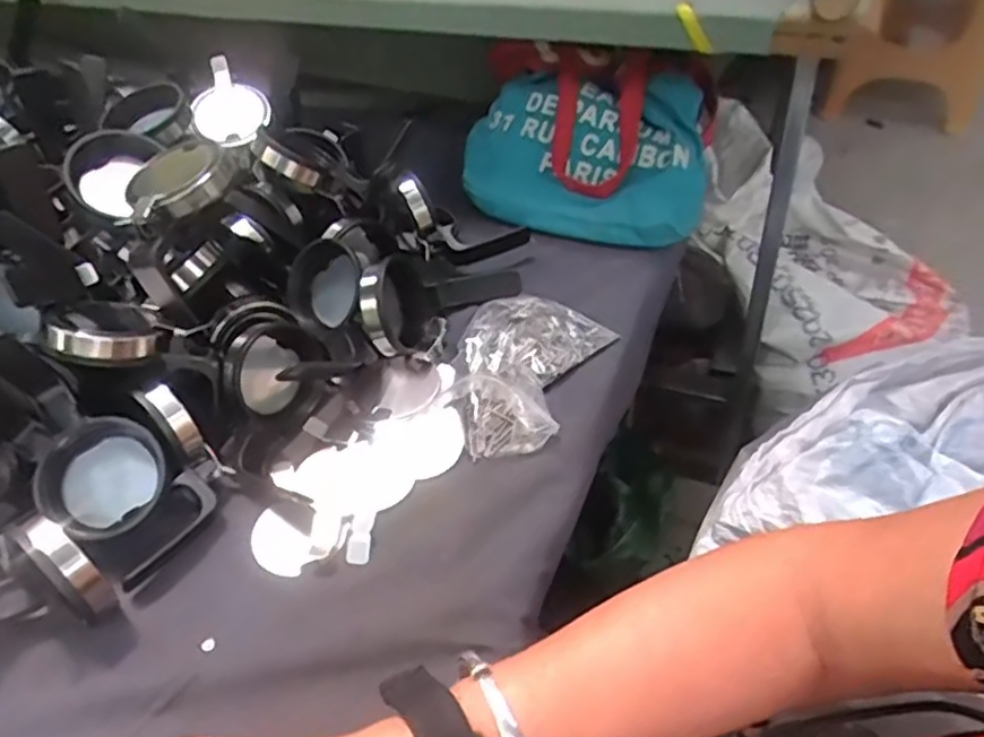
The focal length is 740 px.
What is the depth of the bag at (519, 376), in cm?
53.0
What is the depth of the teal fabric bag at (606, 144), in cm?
65.9
